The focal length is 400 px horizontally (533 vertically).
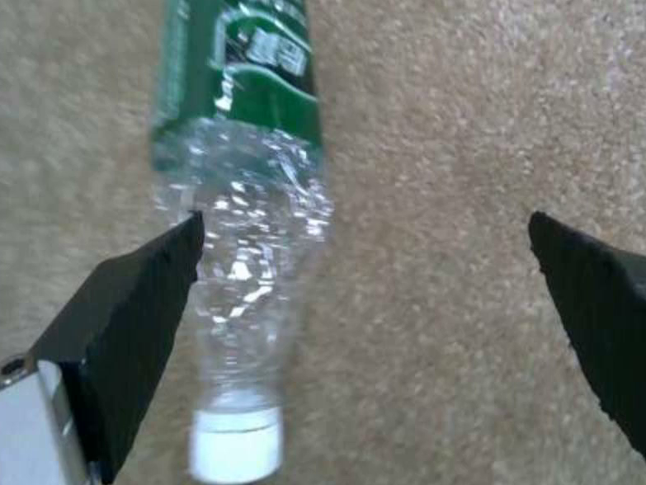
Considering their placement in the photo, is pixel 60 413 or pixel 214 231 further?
pixel 214 231

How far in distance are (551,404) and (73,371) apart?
163 mm

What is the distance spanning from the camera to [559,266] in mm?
109

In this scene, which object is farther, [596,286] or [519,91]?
[519,91]

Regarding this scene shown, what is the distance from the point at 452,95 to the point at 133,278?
6.14 inches

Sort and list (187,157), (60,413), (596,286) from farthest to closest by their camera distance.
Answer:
(187,157) > (596,286) > (60,413)

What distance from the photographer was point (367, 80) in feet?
0.658

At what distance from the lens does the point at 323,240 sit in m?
0.185

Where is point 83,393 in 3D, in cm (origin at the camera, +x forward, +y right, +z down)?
(7.2, -4.2, 2.0)

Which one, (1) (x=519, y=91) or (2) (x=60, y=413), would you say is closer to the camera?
(2) (x=60, y=413)

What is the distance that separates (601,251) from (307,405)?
0.123m

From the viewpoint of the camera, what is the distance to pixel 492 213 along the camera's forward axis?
17.6 cm

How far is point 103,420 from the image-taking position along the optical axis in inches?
2.98

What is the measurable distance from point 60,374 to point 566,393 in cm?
16.9

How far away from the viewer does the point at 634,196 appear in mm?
165

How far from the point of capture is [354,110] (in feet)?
0.652

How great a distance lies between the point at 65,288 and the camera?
212 millimetres

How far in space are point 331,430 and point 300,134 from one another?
94mm

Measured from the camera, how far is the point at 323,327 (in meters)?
0.182

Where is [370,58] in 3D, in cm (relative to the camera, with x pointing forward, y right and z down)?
(20.2, 2.5, -7.0)

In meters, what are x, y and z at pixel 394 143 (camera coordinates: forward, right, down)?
(0.192, 0.035, -0.036)

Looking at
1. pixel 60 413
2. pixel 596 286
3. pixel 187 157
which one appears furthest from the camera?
pixel 187 157

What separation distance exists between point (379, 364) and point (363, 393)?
0.012 meters
